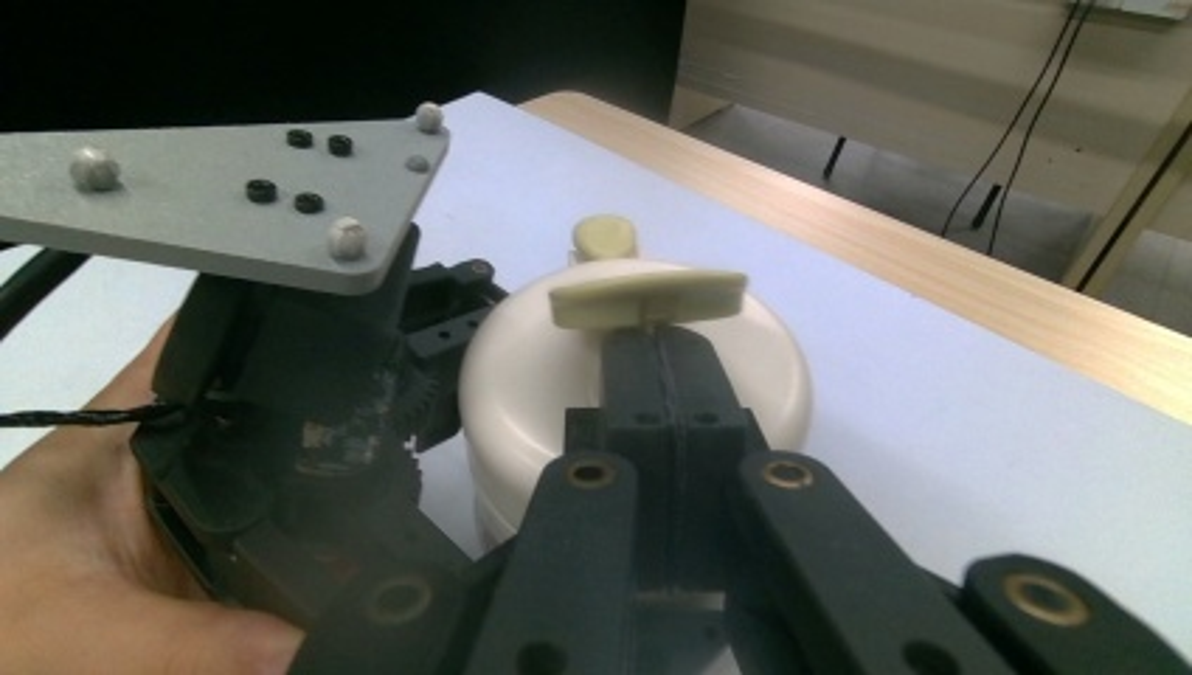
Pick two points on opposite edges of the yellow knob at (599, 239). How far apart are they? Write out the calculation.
Physical span ≈ 1.8 cm
Endpoints: (574, 239), (636, 239)
Span in pixels = 636 − 574 = 62 px
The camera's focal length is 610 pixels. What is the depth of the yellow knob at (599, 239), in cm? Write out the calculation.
Depth = focal length × physical span / span in pixels = 610 × 1.8 / 62 = 17.7 cm
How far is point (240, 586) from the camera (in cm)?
11.2
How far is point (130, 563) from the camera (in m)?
0.121
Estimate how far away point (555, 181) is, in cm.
41.8
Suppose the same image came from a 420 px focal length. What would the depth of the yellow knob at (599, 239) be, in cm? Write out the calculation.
Depth = focal length × physical span / span in pixels = 420 × 1.8 / 62 = 12.2 cm
